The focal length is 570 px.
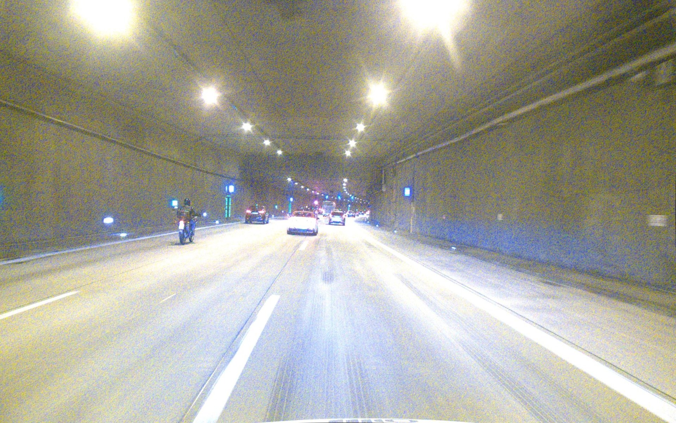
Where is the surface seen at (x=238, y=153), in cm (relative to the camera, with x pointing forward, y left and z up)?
(5820, 1076, 535)

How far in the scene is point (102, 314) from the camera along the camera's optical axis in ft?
26.3

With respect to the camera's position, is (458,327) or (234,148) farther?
(234,148)

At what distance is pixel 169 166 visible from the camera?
114ft

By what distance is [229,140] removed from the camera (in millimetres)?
45460

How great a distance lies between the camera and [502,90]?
21217 millimetres

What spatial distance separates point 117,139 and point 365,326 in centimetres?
2189

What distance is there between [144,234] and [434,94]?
14.8 metres

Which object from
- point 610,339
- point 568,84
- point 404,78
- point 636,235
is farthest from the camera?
point 404,78

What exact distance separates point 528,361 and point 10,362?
17.2ft

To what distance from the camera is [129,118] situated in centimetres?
2761

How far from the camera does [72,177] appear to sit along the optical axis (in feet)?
70.3

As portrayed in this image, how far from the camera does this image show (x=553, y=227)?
1630 centimetres

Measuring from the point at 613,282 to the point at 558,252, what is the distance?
12.9ft

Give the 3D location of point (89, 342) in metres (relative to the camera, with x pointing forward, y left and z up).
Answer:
(6.48, 2.90, -1.46)

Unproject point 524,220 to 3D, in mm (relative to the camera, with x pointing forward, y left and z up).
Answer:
(18581, -5910, -384)

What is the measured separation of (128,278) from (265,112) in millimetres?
18052

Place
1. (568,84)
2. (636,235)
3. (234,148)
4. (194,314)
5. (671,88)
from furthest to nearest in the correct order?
(234,148)
(568,84)
(636,235)
(671,88)
(194,314)

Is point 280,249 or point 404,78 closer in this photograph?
point 404,78

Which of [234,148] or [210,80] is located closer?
[210,80]

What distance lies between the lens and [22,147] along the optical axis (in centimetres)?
1784

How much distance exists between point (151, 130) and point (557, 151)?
74.3ft

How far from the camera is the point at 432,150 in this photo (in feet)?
114
